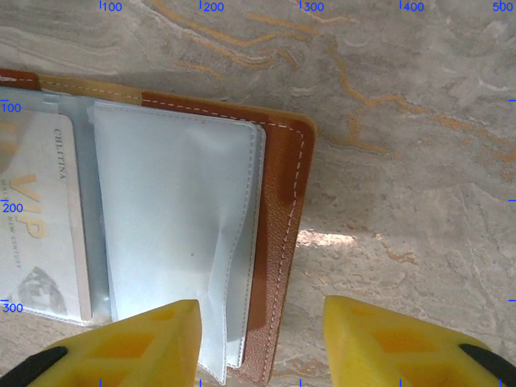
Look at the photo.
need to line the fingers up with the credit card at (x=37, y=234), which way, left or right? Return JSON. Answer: {"estimate": "left"}
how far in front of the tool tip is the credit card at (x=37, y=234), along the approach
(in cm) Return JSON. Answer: {"estimate_cm": 3.5}
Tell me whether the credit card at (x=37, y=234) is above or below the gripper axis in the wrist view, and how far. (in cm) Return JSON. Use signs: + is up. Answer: {"up_cm": 0.5}
